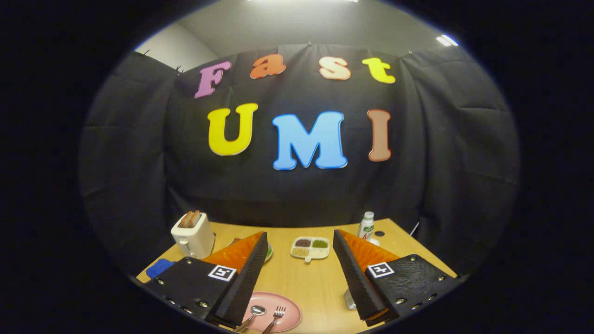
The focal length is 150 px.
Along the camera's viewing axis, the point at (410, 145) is 64.0 cm out.
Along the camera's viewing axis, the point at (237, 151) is 66.5 cm out.
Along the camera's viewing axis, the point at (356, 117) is 64.2 cm out.
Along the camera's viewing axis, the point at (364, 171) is 69.1 cm out.
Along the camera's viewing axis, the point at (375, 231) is 61.4 cm out.
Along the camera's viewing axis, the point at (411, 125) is 61.5 cm out.
